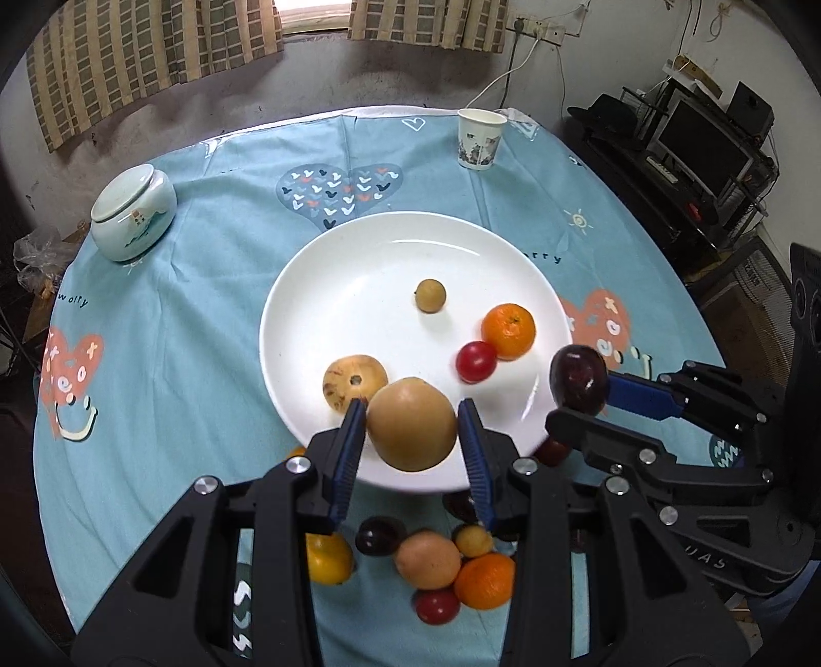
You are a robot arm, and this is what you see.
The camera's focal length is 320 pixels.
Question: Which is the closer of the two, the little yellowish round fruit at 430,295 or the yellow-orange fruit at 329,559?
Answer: the yellow-orange fruit

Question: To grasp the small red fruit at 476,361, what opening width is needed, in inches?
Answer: around 1.3 in

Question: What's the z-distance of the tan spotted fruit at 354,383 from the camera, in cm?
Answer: around 20.6 cm

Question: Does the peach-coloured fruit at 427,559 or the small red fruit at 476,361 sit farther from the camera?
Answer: the small red fruit

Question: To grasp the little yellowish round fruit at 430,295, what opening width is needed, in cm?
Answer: around 2.8 cm

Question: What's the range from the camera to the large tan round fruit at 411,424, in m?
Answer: around 0.111 m

